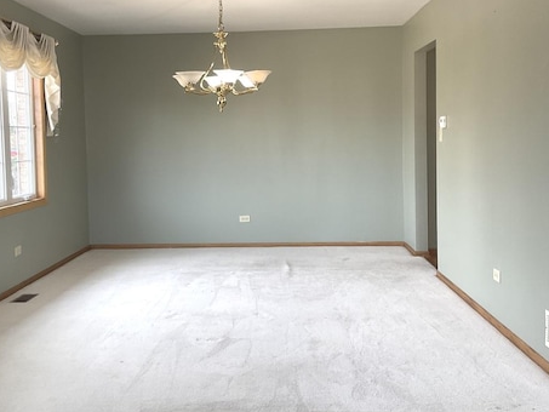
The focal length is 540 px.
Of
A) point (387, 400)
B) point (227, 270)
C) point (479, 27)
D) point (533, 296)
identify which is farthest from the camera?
point (227, 270)

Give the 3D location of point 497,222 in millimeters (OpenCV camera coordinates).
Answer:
(1496, 105, 3757)

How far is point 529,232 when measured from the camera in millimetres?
3304

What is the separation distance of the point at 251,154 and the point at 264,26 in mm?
1503

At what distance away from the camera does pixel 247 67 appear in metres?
6.37

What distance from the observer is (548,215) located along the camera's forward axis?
10.0ft

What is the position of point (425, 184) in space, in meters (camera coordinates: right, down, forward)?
(1.66, -0.24, 6.05)

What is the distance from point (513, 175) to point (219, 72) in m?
2.18

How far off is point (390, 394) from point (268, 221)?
12.7ft

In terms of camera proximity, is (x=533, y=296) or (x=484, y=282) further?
(x=484, y=282)

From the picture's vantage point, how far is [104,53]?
248 inches

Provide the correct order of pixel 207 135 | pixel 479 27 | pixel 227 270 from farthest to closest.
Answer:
pixel 207 135, pixel 227 270, pixel 479 27

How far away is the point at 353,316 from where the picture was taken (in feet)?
13.2

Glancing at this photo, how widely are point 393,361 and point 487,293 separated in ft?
3.69

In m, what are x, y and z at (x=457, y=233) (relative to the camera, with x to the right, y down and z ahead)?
(1.51, 0.22, 4.59)

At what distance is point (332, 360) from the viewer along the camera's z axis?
326 centimetres

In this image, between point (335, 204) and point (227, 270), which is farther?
point (335, 204)

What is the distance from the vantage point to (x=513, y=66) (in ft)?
11.1

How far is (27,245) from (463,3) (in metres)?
4.29

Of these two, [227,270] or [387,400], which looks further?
[227,270]

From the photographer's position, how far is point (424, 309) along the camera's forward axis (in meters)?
4.21

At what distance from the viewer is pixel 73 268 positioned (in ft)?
18.3

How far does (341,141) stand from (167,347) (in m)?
3.76
